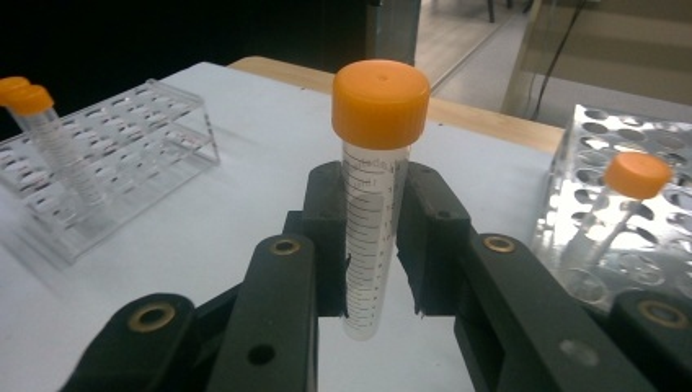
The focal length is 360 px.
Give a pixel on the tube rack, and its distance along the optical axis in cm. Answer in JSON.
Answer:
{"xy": [661, 236], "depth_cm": 18.8}

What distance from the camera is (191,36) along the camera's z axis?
3.736ft

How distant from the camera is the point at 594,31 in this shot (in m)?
1.159

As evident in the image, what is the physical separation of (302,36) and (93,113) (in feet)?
4.018

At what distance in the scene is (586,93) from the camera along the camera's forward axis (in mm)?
1880

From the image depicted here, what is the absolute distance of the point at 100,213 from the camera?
30.6 cm

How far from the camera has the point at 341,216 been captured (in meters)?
0.075

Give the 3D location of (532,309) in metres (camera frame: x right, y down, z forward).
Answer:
(0.029, 0.018, 0.055)

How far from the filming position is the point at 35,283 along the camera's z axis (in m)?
0.259

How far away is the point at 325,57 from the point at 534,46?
0.808 meters

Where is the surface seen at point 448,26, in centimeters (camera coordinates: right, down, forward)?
(83.2, -137.0, 286.8)

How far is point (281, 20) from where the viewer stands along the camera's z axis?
1.338 m

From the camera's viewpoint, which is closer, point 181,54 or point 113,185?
point 113,185

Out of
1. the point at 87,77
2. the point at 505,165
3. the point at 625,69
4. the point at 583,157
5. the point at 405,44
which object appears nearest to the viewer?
the point at 583,157

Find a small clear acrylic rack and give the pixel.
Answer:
(105, 154)

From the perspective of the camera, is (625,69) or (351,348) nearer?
(351,348)

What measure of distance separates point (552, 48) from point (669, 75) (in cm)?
35.3

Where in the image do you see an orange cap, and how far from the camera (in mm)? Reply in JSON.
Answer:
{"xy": [381, 106], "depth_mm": 60}

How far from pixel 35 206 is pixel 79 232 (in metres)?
0.055

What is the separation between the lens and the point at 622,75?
3.884 ft
